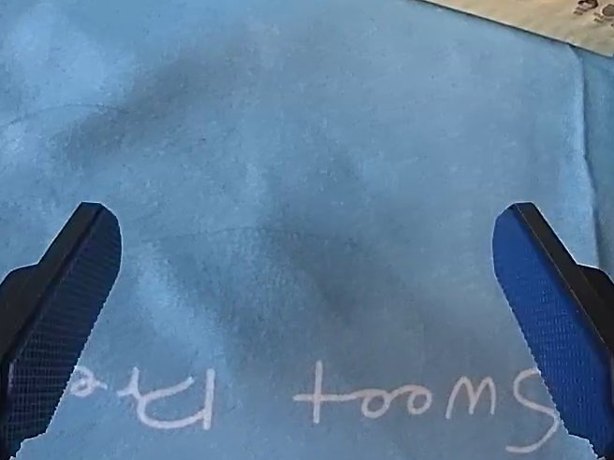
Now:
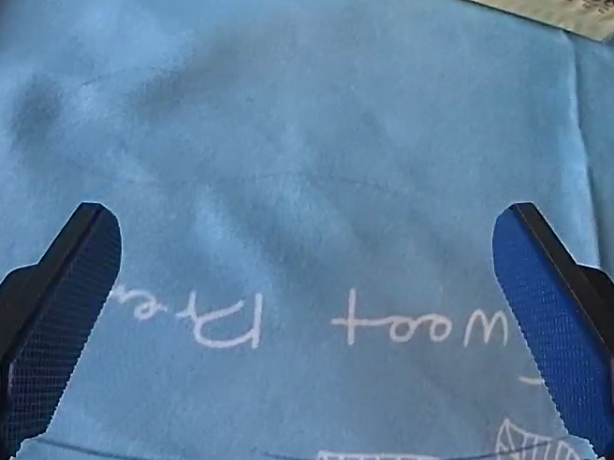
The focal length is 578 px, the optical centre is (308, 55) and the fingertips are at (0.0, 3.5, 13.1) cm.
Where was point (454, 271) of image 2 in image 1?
[437, 337]
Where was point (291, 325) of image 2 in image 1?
[248, 403]
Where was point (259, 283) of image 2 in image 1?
[211, 357]
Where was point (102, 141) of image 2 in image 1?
[31, 190]
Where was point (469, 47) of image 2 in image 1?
[461, 67]
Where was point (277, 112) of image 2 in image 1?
[235, 153]
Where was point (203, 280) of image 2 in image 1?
[147, 353]
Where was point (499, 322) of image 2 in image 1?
[487, 389]
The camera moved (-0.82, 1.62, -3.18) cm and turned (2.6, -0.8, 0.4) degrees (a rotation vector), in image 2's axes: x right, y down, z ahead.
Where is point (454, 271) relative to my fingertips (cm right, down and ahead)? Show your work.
Match in image 1: (437, 337)
Lens distortion: too large to triangulate
Estimated depth: about 17.9 cm
Right of the camera: about 4.9 cm
Down from the camera: about 7.2 cm
From the fingertips = (right, down, depth) - fingertips = (4.9, 7.2, 17.9) - (0.0, 3.5, 13.1) = (4.9, 3.7, 4.8) cm
If I closed now, would that point be between the fingertips? no
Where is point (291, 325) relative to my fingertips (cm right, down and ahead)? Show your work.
Match in image 1: (248, 403)
Lens distortion: too large to triangulate
Estimated depth: about 15.7 cm
Right of the camera: about -0.5 cm
Down from the camera: about 8.0 cm
From the fingertips = (right, down, depth) - fingertips = (-0.5, 8.0, 15.7) - (0.0, 3.5, 13.1) = (-0.5, 4.5, 2.6) cm
If I closed now, would that point be between the fingertips? no
